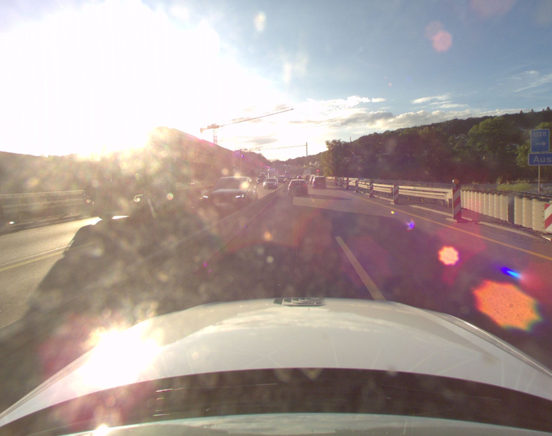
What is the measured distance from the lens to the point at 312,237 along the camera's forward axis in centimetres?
833

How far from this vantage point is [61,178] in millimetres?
25940

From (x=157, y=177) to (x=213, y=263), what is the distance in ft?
27.3

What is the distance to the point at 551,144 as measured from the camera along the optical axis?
11253mm

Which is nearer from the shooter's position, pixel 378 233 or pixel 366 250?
pixel 366 250

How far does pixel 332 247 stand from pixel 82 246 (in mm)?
5976

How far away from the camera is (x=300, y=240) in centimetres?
786

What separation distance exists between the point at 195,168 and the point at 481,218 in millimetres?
13686

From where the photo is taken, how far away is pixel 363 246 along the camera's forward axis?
278 inches

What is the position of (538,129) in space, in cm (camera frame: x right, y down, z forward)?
(1040, -342, 1135)

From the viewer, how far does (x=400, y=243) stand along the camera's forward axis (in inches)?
286

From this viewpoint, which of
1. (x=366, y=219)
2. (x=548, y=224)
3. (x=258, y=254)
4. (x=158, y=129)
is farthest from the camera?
(x=158, y=129)

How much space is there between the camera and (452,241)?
7.26 metres

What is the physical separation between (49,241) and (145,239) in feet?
8.19

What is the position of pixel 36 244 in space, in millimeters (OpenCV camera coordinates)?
(-5963, 602, 8313)

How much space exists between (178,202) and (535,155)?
1573 centimetres

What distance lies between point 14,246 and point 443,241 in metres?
10.5

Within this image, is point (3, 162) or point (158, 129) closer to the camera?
point (158, 129)

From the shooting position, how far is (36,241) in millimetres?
8708

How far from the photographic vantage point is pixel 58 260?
6.52m

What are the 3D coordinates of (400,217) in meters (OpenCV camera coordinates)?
(4.88, -0.05, 11.96)

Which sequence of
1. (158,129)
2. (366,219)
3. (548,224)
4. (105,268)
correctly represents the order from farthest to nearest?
(158,129) > (366,219) > (548,224) > (105,268)

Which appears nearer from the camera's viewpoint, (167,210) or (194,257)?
(194,257)
